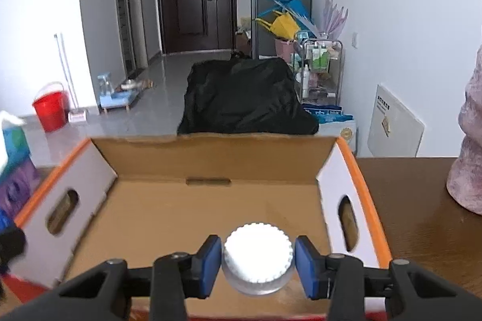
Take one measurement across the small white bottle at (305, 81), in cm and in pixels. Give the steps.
Physical size: about 22.4 cm
Opposite edges: (304, 98), (307, 63)
Size in pixels = sqrt((307 - 304)^2 + (98 - 63)^2) = 35 px
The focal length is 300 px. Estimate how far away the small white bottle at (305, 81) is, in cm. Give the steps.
Distance = focal length * physical size / size in pixels = 300 * 22.4 / 35 = 192.0 cm
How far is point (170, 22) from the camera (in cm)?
400.4
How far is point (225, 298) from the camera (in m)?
0.252
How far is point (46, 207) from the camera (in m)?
0.259
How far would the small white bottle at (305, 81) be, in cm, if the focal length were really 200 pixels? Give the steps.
Distance = focal length * physical size / size in pixels = 200 * 22.4 / 35 = 128.0 cm
